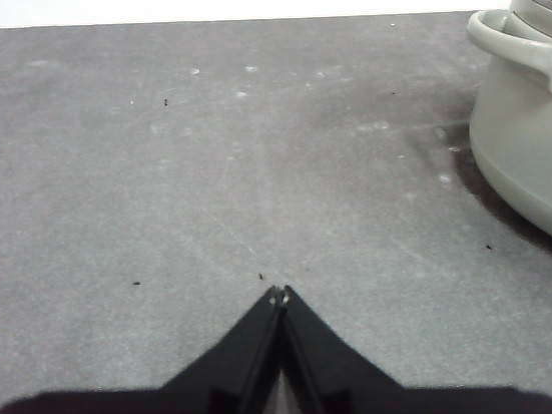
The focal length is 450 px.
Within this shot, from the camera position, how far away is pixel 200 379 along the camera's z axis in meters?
0.081

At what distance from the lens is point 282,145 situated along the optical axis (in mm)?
391

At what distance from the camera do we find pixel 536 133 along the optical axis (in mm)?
258

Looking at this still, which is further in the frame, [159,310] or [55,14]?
[55,14]

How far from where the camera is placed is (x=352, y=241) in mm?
293

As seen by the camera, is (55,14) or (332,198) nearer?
(332,198)

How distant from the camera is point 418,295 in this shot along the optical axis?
0.844 feet

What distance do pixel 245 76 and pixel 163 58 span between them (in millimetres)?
115

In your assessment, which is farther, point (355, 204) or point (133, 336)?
point (355, 204)

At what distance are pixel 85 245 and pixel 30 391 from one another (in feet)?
0.327

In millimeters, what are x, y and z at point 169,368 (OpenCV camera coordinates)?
(-51, 78, 220)

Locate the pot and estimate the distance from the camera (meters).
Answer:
[538, 118], 0.254 meters

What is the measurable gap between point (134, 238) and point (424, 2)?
2.103 feet

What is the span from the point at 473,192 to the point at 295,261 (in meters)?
0.152

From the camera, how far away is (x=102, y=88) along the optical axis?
0.481 meters

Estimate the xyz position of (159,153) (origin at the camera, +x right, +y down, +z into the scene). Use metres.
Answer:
(-0.096, -0.044, 0.378)

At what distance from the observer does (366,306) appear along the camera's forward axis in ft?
0.822

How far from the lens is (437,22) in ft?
2.222
